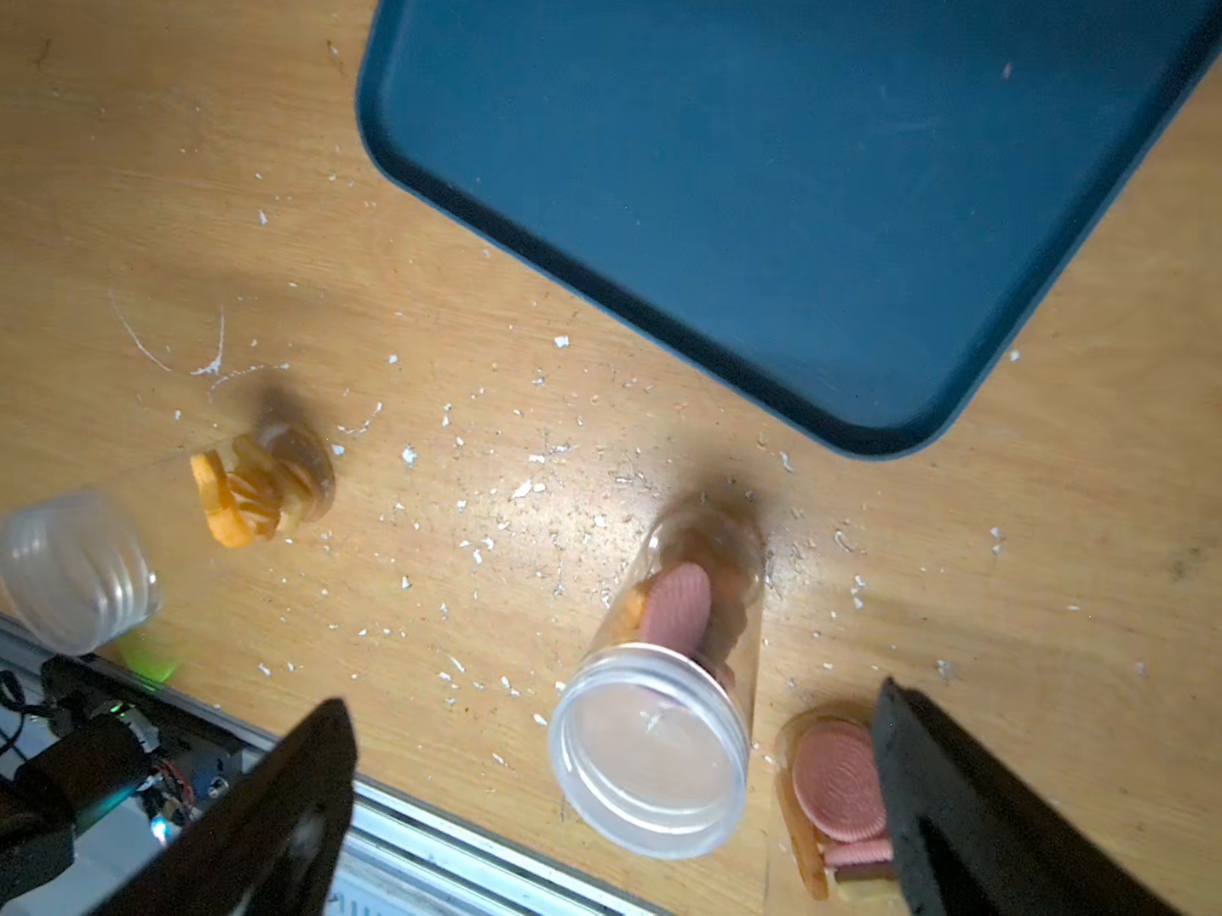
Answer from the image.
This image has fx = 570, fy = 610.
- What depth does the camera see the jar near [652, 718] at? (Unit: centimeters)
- I'd estimate 18.1 cm.
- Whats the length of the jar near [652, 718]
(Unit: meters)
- Roughly 0.137 m at its longest.
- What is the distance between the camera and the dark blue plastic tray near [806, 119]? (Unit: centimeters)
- The dark blue plastic tray near [806, 119] sits about 23.5 cm away.
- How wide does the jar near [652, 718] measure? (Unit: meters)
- Probably around 0.062 m.
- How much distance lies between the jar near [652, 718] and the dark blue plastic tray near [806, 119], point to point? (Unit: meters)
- Approximately 0.219 m.
